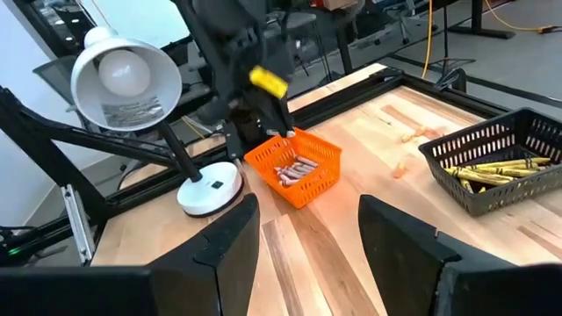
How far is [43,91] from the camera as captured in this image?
2.621 m

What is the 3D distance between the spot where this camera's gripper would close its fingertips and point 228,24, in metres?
0.237

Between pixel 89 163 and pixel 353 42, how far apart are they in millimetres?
3455

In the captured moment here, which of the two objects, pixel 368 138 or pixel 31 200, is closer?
pixel 368 138

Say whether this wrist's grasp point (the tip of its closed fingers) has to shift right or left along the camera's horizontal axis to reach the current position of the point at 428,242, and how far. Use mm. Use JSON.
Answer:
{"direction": "right", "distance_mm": 23}

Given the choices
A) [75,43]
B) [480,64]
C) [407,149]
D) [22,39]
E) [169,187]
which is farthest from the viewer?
[75,43]

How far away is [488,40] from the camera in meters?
2.604

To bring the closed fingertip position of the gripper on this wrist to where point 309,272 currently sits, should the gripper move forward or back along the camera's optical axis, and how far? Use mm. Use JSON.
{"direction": "forward", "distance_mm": 241}

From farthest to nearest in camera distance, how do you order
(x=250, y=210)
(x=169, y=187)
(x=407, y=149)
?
1. (x=169, y=187)
2. (x=407, y=149)
3. (x=250, y=210)

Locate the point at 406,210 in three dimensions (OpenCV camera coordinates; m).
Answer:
(0.159, 0.070, 0.376)

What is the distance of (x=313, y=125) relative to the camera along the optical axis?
0.644 m

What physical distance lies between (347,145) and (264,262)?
10.63 inches

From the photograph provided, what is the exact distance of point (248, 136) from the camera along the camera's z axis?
0.616m

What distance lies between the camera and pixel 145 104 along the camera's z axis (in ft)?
1.362

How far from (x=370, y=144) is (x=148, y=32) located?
2.838 m

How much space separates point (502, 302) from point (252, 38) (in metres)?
0.299

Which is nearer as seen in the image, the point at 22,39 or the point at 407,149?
the point at 407,149

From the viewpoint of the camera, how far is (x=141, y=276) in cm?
3.4

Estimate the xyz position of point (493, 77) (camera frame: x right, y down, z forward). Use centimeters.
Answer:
(153.0, -59.3, 208.8)

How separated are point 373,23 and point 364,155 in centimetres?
365.5

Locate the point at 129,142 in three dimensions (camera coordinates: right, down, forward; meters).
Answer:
(-0.313, -0.030, 0.563)

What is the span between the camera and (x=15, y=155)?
104.67 inches

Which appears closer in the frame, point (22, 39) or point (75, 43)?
point (22, 39)

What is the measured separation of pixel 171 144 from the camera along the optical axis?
516 mm

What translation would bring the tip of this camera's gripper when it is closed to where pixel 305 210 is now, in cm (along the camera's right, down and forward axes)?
(1.8, 6.3, 33.0)

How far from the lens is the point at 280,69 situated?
31.9cm

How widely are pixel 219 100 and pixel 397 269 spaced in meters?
0.321
